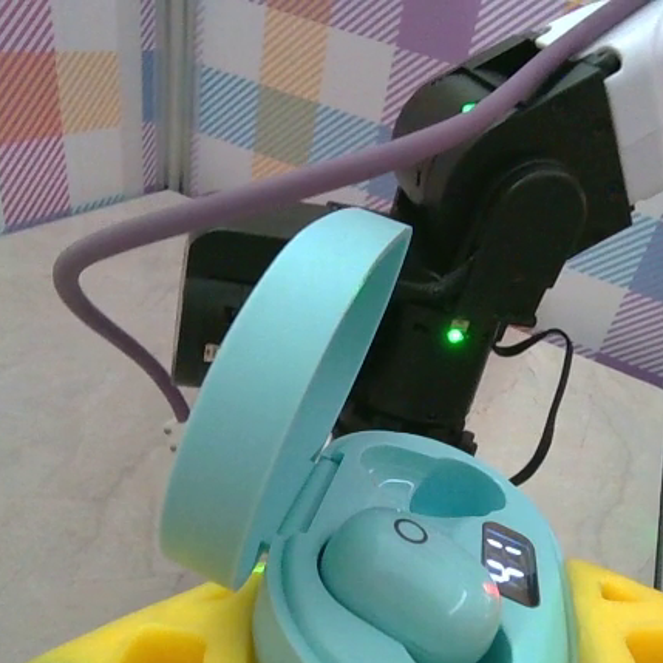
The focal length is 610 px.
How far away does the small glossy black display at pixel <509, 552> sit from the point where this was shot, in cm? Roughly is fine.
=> 8
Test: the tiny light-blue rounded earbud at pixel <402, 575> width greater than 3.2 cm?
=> No.
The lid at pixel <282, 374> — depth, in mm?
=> 66
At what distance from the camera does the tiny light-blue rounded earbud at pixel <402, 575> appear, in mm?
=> 68
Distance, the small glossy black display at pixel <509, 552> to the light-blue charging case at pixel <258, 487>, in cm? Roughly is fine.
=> 4
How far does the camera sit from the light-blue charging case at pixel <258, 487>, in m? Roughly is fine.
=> 0.06
